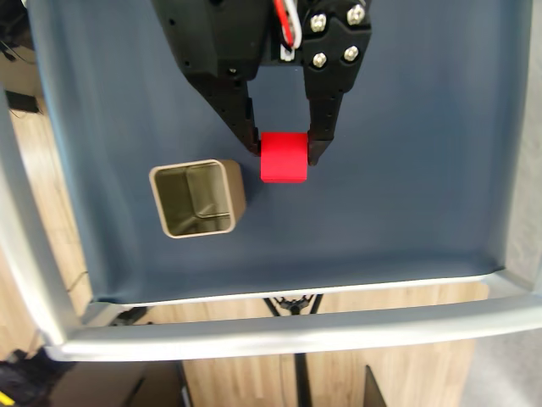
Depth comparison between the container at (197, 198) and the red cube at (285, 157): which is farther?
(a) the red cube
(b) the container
(b) the container
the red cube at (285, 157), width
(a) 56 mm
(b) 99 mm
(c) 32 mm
(c) 32 mm
